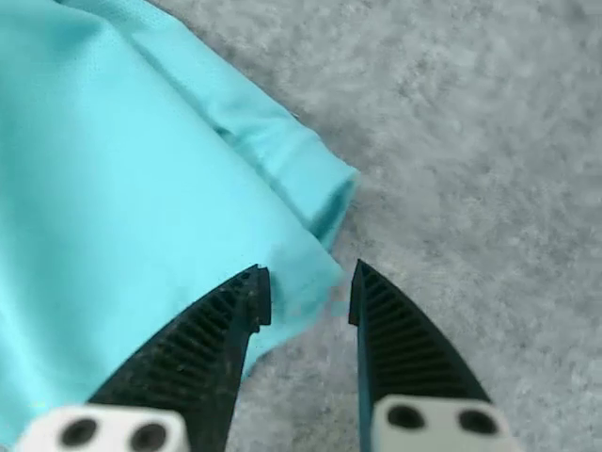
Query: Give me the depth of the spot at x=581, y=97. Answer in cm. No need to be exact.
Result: 17 cm.
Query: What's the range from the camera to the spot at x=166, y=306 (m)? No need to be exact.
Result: 0.16 m.
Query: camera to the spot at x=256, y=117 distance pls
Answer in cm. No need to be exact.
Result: 14 cm.
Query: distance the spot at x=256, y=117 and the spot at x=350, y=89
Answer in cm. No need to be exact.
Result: 4 cm.
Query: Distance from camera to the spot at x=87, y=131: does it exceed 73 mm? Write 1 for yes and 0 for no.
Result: 1
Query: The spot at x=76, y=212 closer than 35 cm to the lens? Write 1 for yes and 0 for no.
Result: 1
